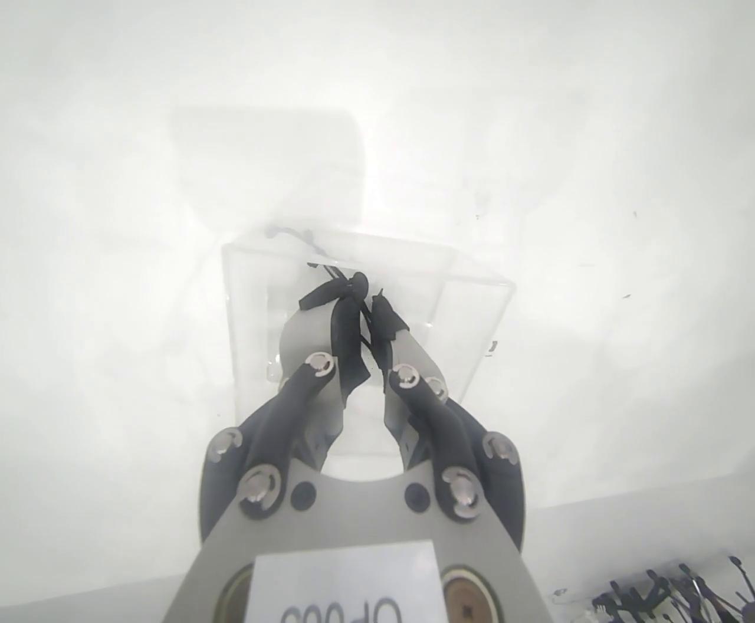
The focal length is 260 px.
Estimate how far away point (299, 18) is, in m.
0.09
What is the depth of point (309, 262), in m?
0.12
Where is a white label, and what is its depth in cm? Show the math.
Location: (391, 583)
Opposite edges: (251, 581), (440, 581)
Size in the image = 440 - 251 = 189 px
Actual size ≈ 3.3 cm
Depth = focal length · actual size / size in the image = 260 · 3.3 / 189 = 4.5 cm
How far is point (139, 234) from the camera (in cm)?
11.2
